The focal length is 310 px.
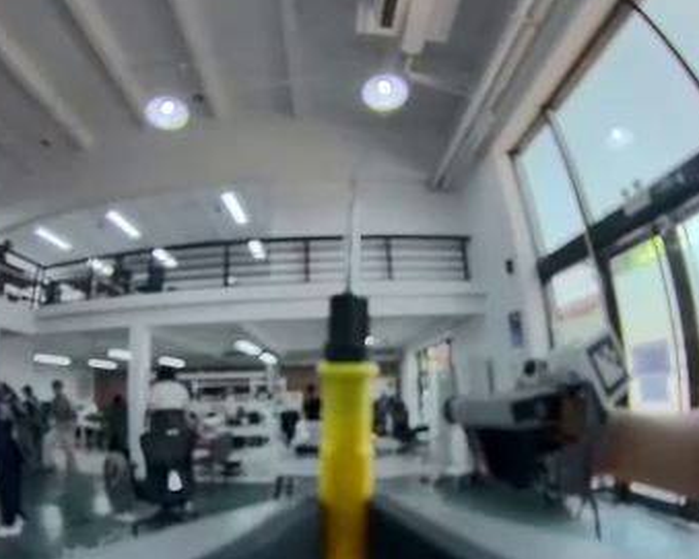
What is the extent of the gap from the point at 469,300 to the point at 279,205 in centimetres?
320.6

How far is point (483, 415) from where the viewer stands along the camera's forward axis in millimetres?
233

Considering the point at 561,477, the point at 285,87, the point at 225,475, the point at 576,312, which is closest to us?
the point at 561,477

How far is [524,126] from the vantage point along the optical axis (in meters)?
3.547

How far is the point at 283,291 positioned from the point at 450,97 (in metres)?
3.912

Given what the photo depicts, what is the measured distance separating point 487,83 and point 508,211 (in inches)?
59.44

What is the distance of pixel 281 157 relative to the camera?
506.5 centimetres

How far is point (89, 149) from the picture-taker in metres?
5.025

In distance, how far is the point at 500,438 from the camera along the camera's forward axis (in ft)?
0.829

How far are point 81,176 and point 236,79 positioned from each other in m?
3.492

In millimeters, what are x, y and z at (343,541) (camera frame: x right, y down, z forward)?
(-1, 81, 75)

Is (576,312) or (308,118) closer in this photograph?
(576,312)

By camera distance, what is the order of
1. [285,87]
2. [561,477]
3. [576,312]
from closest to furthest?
[561,477]
[576,312]
[285,87]

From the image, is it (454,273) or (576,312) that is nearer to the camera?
(576,312)

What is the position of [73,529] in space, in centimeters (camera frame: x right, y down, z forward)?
(-247.8, 206.5, 156.7)

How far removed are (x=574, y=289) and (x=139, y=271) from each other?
6.249 metres

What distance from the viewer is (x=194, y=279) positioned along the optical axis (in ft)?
14.832

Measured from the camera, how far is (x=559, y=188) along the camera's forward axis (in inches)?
125.57

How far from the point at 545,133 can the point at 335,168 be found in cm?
304.7

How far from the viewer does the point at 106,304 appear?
3927 mm

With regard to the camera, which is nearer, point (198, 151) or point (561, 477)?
point (561, 477)

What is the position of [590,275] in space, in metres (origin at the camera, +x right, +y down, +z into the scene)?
(2.397, -0.136, 2.707)

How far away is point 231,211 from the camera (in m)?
6.510
